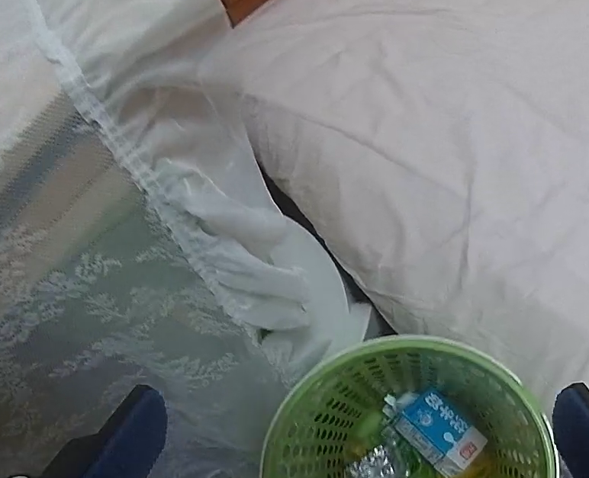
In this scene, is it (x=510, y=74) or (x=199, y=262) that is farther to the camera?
(x=510, y=74)

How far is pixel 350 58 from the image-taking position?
59.2 centimetres

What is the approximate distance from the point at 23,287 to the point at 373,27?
21.55 inches

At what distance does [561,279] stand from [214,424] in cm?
39.9

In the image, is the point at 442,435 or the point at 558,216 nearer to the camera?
the point at 558,216

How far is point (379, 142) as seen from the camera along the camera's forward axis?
1.729 feet

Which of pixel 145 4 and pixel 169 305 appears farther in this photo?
pixel 169 305

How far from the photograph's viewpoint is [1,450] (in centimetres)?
34.8

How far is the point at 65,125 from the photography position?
23.1cm

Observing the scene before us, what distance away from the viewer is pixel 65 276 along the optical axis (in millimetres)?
284

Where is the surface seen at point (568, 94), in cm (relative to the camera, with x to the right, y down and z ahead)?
(33.0, -18.3, 48.6)

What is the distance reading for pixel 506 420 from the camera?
1.387ft

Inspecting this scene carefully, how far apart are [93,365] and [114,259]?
5.22 inches

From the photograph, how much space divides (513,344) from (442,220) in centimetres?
14.7

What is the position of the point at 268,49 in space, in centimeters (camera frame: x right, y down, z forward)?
(-4.4, -27.6, 64.5)

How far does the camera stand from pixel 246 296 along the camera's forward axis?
371 mm

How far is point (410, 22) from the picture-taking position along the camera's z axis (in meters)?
0.592
